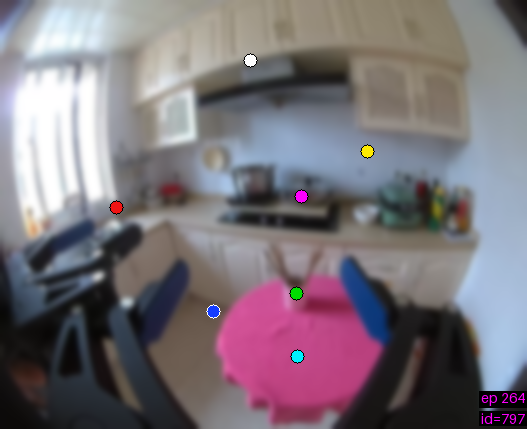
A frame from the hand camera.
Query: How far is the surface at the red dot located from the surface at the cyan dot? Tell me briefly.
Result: Approximately 177 centimeters.
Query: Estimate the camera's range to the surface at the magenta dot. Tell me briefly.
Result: 108 centimeters, roughly.
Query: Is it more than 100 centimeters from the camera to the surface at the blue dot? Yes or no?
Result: Yes.
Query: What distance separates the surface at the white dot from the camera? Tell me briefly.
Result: Estimated at 97 centimeters.
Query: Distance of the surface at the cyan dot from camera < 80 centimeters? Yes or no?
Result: Yes.
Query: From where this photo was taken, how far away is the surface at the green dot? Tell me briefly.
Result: It's about 61 centimeters away.
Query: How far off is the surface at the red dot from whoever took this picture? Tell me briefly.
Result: Close to 144 centimeters.
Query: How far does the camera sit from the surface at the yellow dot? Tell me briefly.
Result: That's 126 centimeters.
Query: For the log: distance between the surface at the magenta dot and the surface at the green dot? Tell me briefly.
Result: About 58 centimeters, straight-line.
